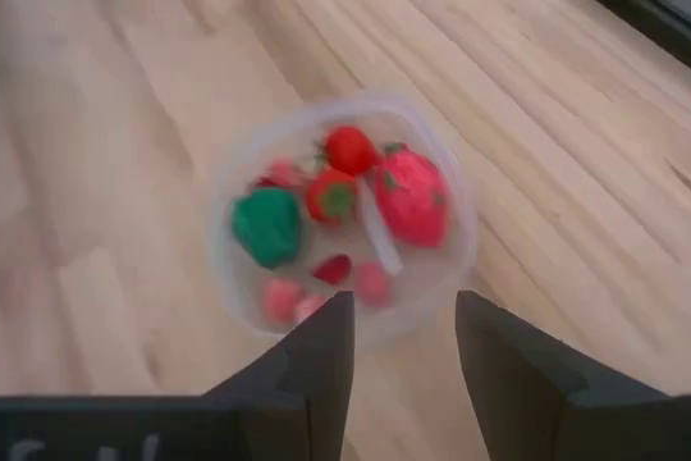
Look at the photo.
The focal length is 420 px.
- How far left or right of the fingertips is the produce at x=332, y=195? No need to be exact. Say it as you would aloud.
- left by four centimetres
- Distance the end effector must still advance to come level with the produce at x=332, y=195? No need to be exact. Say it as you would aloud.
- eighteen centimetres
